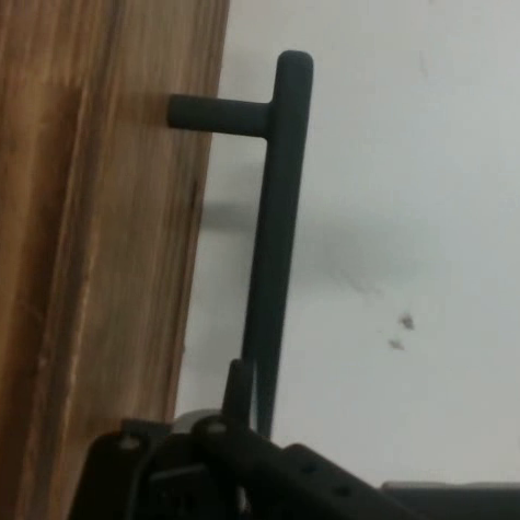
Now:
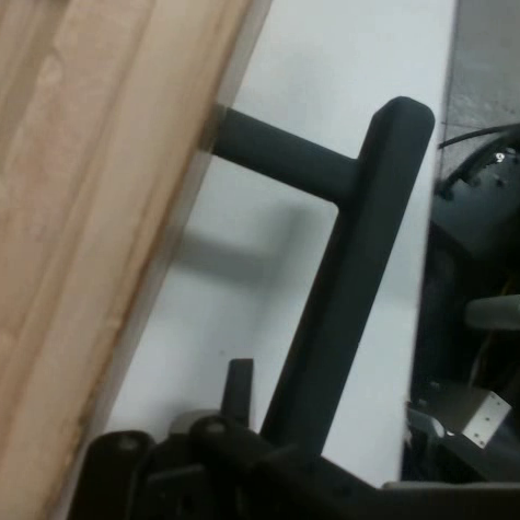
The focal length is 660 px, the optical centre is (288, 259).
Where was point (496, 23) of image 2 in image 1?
out of view
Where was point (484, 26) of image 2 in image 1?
out of view
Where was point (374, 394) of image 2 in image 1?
out of view
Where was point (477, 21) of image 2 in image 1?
out of view
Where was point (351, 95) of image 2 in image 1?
out of view
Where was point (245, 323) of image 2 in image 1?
out of view
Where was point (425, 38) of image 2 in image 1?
out of view
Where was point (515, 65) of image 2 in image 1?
out of view
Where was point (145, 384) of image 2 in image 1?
out of view
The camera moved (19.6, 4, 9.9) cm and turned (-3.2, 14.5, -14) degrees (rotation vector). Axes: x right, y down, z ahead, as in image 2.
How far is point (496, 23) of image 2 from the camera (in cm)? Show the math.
Same point in image 1: out of view, so can't triangulate
Depth by eye ≈ 88.8 cm
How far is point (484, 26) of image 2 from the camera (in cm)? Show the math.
Same point in image 1: out of view, so can't triangulate
Depth by eye ≈ 88.4 cm
